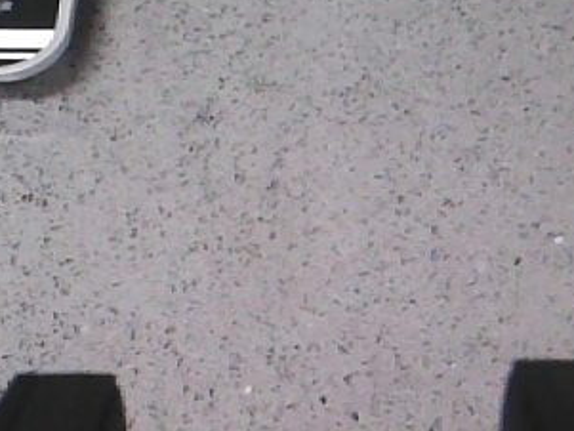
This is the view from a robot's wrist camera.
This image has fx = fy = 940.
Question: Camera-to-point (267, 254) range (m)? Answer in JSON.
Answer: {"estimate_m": 0.297}

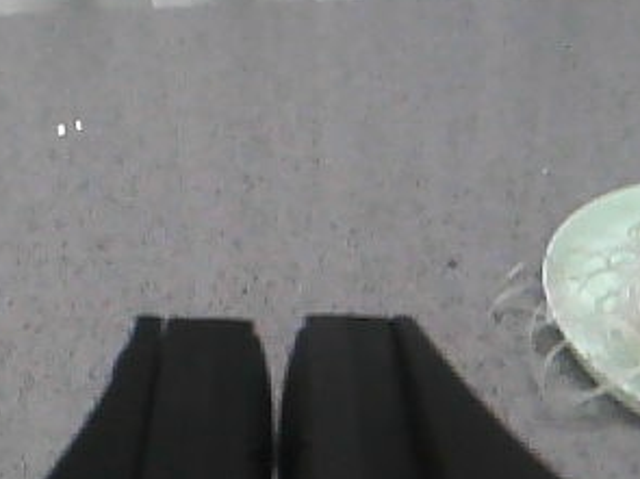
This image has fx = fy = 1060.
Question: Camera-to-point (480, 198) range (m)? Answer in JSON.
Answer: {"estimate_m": 0.593}

